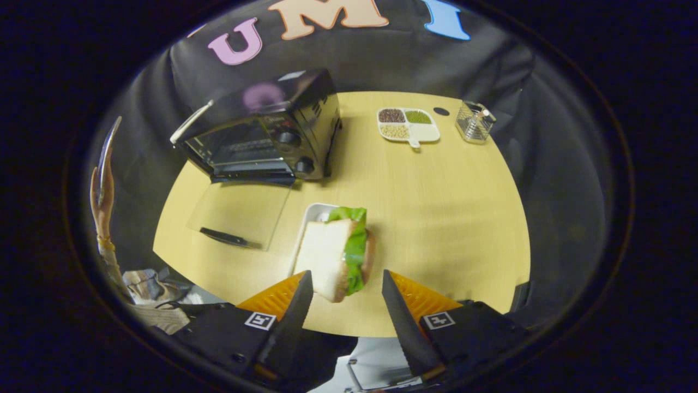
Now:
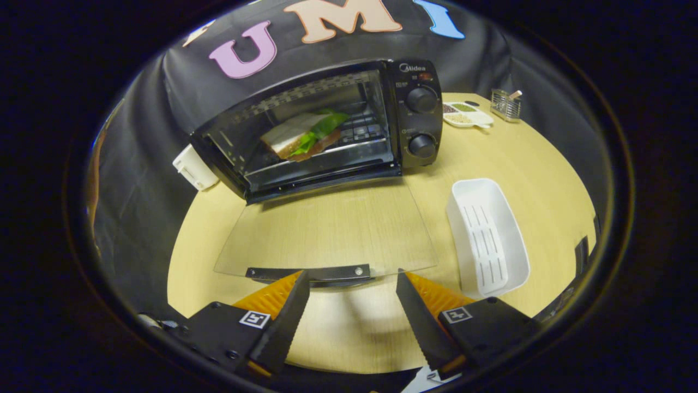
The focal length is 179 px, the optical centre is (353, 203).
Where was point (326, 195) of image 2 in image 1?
[254, 186]
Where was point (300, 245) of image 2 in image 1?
[231, 216]
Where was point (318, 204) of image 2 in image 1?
[248, 191]
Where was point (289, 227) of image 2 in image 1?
[230, 203]
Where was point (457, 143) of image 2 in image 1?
[371, 157]
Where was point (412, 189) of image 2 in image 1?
[303, 194]
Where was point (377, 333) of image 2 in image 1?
[249, 276]
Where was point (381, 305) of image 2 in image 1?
[255, 261]
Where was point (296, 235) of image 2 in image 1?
[232, 209]
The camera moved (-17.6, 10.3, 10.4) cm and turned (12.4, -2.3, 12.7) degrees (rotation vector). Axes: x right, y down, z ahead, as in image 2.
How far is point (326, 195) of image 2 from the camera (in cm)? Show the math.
Same point in image 1: (254, 186)
Lens distortion: too large to triangulate
Depth ≈ 28.6 cm
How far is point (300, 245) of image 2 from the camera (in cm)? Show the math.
Same point in image 1: (231, 216)
Lens distortion: too large to triangulate
Depth ≈ 24.0 cm
